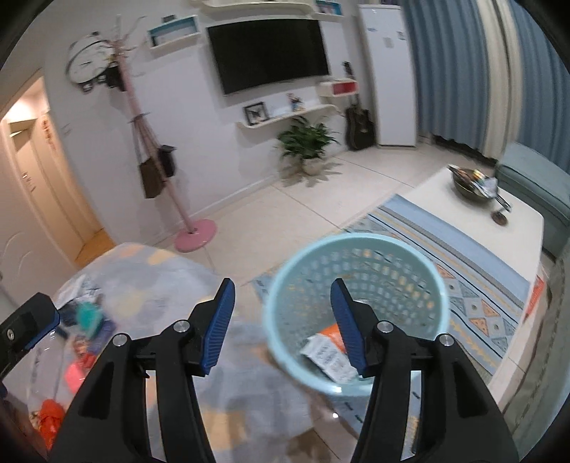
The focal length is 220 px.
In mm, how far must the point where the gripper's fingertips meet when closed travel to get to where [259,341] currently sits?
156

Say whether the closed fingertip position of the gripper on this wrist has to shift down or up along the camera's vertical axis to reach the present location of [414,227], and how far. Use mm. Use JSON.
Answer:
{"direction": "up", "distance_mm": 49}

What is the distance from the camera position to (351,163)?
201.4 cm

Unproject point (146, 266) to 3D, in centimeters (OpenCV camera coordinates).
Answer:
(-21.5, 5.5, 29.0)

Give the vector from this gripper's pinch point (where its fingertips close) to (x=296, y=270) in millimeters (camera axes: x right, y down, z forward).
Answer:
(17, 28, 228)

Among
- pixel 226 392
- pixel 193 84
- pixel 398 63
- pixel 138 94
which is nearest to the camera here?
pixel 226 392

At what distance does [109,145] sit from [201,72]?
0.870 meters

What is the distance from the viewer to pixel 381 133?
2093 millimetres

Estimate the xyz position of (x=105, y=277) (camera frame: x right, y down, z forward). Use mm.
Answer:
(-326, 85, 293)

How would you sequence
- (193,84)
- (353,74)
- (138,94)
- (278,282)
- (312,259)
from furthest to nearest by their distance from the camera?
(353,74)
(193,84)
(138,94)
(312,259)
(278,282)

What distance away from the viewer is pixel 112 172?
1.222 meters

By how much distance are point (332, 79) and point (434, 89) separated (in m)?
1.150

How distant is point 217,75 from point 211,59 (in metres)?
0.153

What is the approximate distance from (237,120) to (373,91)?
153.3 cm

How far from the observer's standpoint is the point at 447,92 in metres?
1.452

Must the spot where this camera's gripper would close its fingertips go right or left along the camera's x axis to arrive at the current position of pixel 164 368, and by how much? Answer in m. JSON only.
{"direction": "left", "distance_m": 0.039}

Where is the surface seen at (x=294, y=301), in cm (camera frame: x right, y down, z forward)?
(1.5, 11.8, 35.6)

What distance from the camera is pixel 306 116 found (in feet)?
6.082

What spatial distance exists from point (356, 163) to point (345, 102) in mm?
715

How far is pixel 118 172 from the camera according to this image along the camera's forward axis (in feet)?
4.113

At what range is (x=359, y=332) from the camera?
74 millimetres

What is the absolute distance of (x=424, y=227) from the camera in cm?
66.7

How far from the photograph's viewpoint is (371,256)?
369 millimetres

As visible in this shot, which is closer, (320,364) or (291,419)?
(291,419)

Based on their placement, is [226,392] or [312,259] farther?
[312,259]

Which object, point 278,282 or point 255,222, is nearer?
point 278,282

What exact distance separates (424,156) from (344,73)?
1.216m
